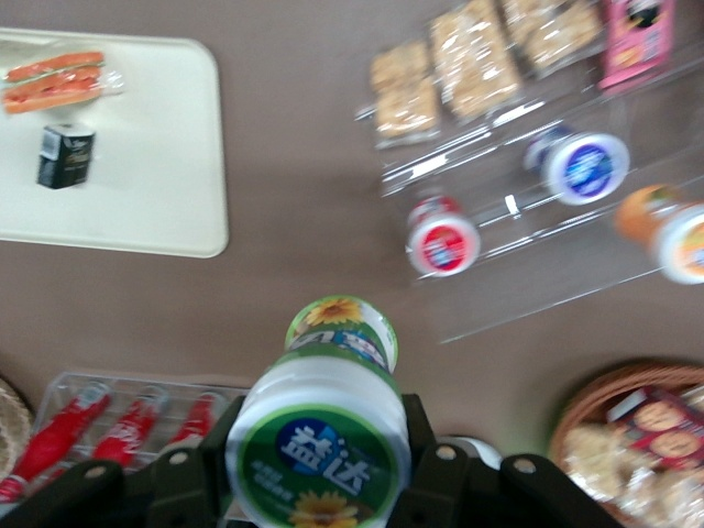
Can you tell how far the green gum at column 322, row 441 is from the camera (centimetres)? 12 cm
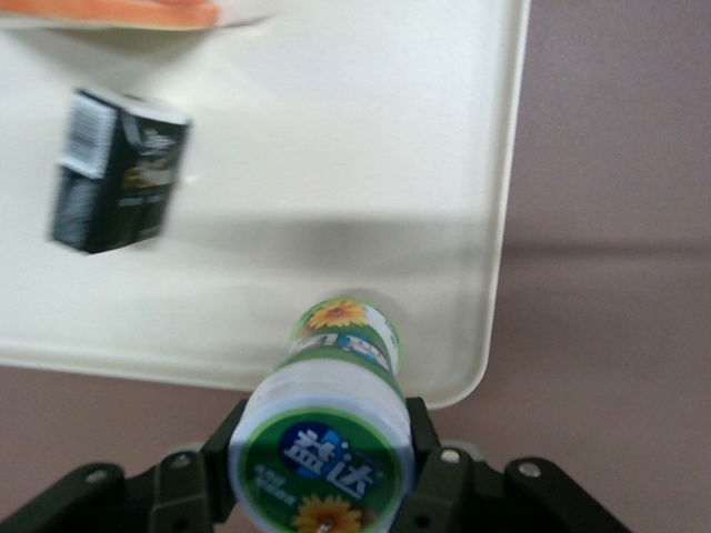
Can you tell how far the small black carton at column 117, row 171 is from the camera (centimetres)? 19 cm
